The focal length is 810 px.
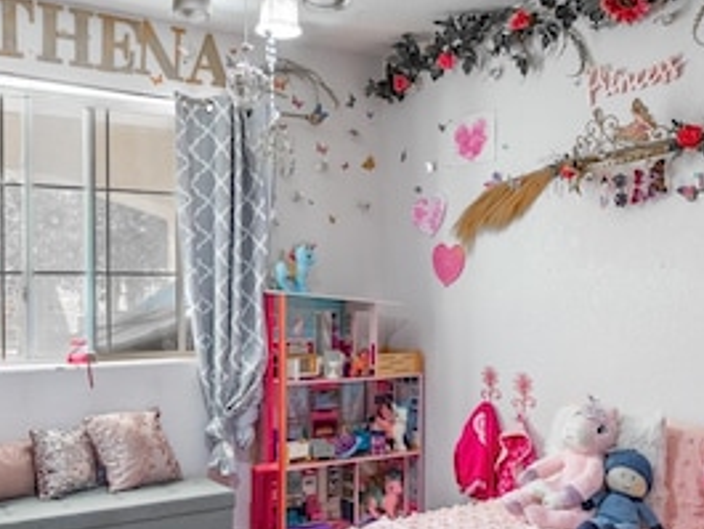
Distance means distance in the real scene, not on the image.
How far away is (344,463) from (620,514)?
1.56 metres

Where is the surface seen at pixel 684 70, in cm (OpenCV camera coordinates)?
(117, -68, 298)

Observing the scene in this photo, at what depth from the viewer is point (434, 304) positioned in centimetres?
401

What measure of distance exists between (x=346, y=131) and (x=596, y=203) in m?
1.47

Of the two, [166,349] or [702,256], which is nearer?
[702,256]

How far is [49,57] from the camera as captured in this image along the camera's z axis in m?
3.40

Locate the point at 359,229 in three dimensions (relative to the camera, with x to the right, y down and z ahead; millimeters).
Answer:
(32, -176, 4292)

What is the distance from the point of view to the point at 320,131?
4161 mm

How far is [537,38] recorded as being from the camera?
3.50 meters

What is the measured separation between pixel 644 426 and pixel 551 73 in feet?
4.90

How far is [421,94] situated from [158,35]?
131 cm

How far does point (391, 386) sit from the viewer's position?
4173 mm

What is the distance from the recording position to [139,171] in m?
3.77

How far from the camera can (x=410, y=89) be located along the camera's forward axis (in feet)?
13.7

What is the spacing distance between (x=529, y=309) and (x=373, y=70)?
5.28 ft

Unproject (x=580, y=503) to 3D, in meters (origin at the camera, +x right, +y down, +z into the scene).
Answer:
(0.79, 0.84, 2.82)

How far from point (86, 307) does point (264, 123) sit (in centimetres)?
118

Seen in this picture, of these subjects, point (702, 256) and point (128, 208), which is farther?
point (128, 208)

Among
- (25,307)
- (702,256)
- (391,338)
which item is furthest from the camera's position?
(391,338)

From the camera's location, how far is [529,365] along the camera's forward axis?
352 cm

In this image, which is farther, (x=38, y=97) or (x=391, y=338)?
(x=391, y=338)

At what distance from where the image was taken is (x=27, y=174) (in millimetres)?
3487

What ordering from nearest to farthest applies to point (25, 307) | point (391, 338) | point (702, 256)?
point (702, 256), point (25, 307), point (391, 338)
